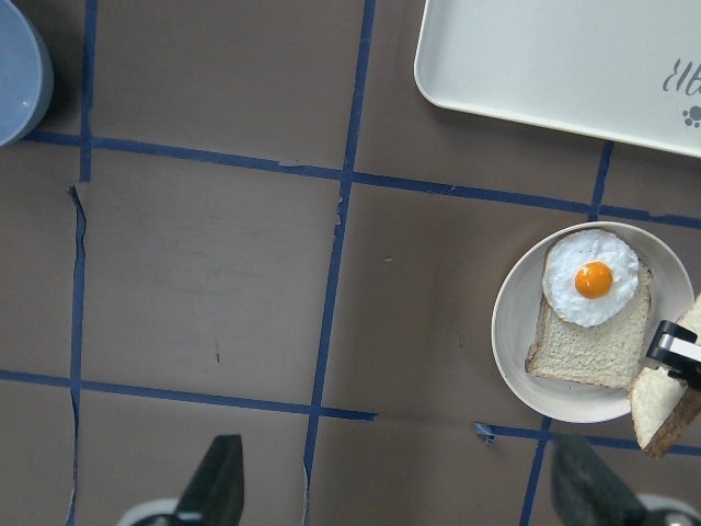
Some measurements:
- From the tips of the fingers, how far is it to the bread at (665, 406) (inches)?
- About 11.9 in
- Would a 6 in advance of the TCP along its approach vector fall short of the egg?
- Yes
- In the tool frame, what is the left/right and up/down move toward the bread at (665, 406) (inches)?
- 8.5 in to the right, 2.6 in down
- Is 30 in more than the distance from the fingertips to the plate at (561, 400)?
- Yes
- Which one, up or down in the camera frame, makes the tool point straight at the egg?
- Up
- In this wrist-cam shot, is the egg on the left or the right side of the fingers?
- Right
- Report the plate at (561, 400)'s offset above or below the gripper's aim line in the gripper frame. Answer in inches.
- 4.5 in down
